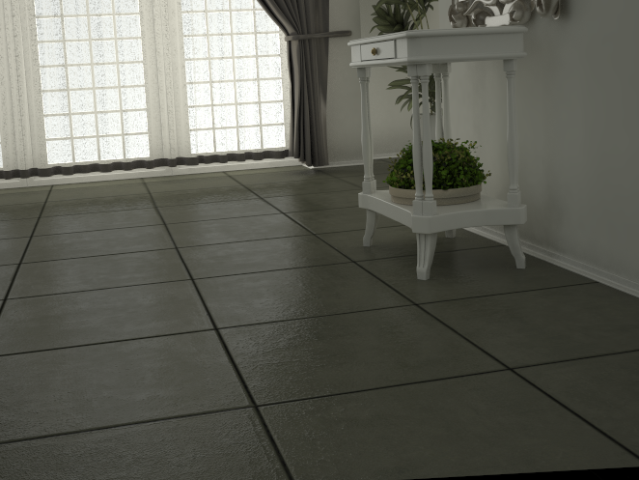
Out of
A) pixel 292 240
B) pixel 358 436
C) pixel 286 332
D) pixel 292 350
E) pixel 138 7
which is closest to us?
pixel 358 436

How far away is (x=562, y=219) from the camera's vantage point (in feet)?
9.47

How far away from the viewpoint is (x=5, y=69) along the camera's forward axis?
543cm

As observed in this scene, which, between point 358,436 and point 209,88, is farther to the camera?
point 209,88

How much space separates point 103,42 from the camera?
5.52 meters

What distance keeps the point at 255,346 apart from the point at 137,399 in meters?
0.40

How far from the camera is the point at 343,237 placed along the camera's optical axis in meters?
3.57

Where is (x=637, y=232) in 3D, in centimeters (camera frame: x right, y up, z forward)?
(92, 2, 249)

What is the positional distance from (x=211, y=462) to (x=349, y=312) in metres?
0.96

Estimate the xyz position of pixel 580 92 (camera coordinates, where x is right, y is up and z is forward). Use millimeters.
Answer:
(829, 468, 2682)

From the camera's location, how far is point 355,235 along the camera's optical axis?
3.60 metres

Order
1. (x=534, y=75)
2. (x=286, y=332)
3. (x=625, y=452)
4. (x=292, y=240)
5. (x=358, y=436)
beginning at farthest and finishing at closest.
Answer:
(x=292, y=240), (x=534, y=75), (x=286, y=332), (x=358, y=436), (x=625, y=452)

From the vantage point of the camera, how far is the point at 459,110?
11.8 ft

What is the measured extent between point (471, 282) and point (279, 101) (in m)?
3.42

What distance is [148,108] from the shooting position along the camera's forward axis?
5669 millimetres

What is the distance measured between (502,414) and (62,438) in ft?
2.85

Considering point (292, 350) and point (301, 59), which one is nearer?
point (292, 350)

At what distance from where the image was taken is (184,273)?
10.0 feet

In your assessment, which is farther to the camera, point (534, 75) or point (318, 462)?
point (534, 75)

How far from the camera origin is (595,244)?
8.90 feet

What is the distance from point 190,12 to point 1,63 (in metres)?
1.27

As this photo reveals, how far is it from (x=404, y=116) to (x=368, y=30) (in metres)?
0.72

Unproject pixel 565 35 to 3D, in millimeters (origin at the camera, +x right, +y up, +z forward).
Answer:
(797, 662, 2726)
